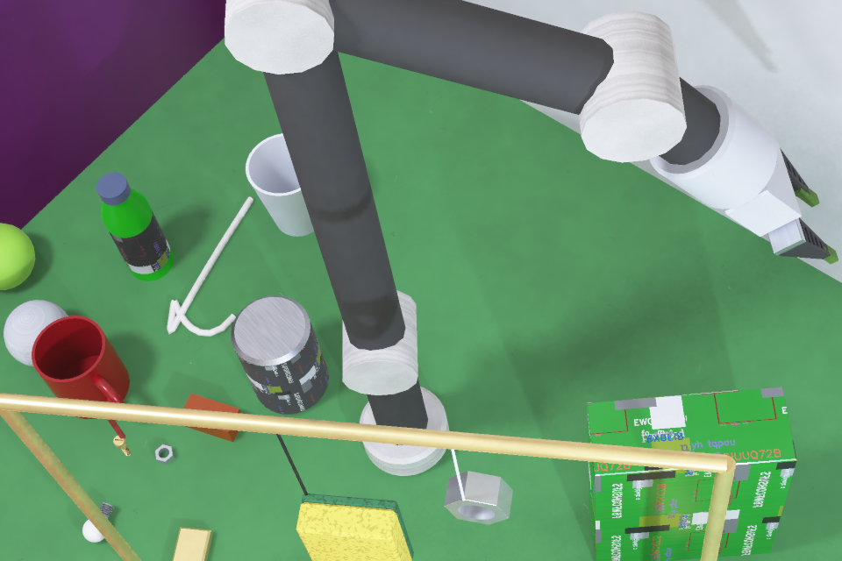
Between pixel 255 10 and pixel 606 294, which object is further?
pixel 606 294

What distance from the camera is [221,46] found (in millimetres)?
1624

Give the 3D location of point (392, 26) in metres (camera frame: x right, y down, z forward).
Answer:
(-0.016, -0.145, 0.811)

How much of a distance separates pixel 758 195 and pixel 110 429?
0.720 m

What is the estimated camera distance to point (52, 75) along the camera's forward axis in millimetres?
1660

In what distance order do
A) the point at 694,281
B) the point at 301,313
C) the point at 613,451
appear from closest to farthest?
1. the point at 613,451
2. the point at 301,313
3. the point at 694,281

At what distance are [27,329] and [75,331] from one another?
0.152ft

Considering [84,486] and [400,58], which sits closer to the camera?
[400,58]

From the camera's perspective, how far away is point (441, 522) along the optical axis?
130.0 cm

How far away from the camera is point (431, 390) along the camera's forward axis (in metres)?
1.370

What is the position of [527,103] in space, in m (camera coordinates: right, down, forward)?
(0.115, -0.191, 1.533)

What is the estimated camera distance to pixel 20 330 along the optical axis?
4.532 feet

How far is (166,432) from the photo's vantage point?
1.379 m

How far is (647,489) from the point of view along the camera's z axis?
3.657 feet

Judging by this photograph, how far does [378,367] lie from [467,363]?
244 mm

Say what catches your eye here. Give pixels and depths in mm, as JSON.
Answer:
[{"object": "nut", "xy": [479, 498], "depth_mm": 936}, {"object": "can", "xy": [280, 354], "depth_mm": 1282}]

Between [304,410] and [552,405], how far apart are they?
238 mm

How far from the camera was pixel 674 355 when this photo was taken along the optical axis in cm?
136.1
